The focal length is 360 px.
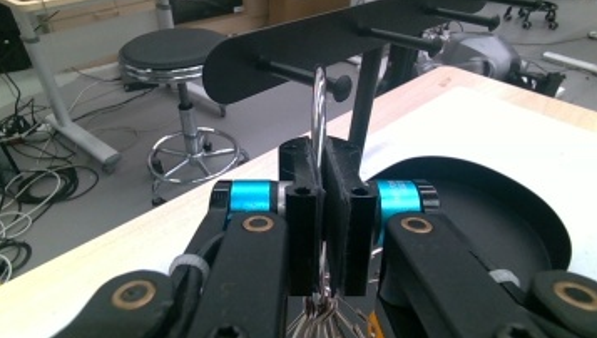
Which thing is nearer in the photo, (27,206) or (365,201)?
(365,201)

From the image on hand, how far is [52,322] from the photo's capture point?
24.9 cm

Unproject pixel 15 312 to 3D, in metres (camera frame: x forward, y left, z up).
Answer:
(0.260, 0.210, -0.106)

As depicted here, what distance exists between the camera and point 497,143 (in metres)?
0.439

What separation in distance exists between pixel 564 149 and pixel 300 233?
0.464 metres

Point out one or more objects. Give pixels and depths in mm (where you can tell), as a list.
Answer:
- flat black rack [348, 35]: 174 mm
- thin metal key ring [318, 106]

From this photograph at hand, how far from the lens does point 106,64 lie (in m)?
2.196

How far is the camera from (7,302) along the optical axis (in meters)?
0.269

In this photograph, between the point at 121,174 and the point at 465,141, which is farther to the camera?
the point at 121,174

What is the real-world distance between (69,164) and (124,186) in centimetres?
28.7

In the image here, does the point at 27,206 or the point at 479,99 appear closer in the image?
the point at 479,99

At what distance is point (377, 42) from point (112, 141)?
5.275 feet

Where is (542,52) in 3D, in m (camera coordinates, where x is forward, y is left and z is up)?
(2.505, -1.656, 0.790)

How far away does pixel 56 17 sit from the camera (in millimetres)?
1346

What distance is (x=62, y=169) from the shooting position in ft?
4.458

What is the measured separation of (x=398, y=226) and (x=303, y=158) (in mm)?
39

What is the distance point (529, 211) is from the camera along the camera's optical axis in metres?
0.323

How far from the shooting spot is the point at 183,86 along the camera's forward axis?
3.626 ft
